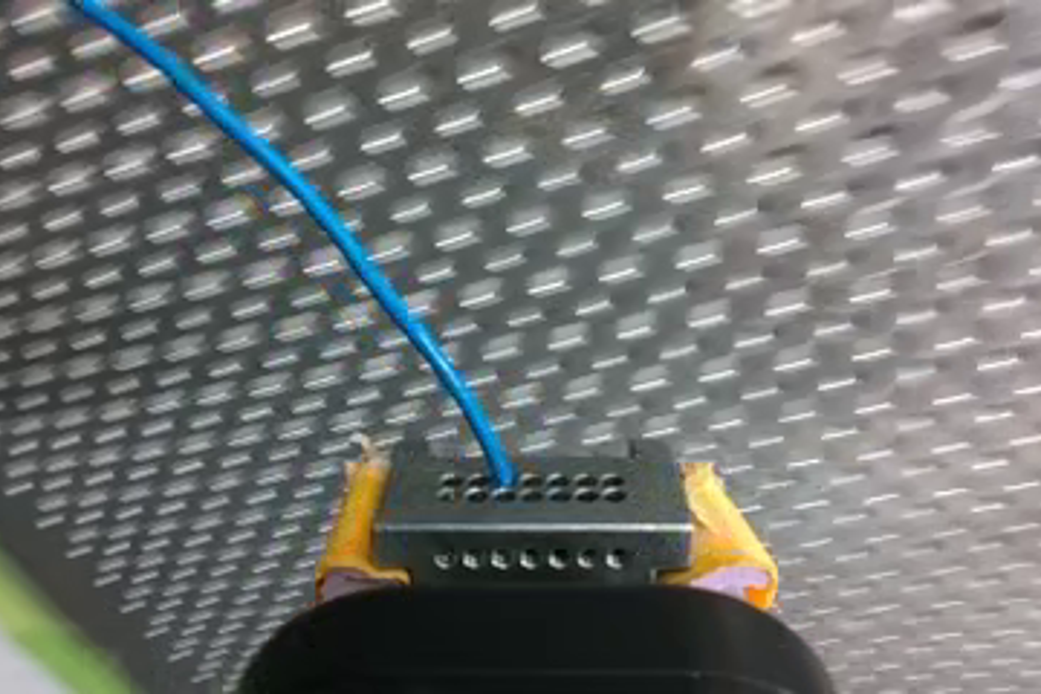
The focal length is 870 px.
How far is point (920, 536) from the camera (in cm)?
28.2
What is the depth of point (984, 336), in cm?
22.7
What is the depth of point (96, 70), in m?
0.214
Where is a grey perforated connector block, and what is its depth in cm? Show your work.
Position in the image: (591, 521)
Edge pixels: (380, 513), (689, 513)
Apparent size = 689 − 380 = 309 px
Actual size ≈ 3.9 cm
Distance from the camera = focal length × actual size ÷ apparent size = 870 × 3.9 ÷ 309 = 11.0 cm
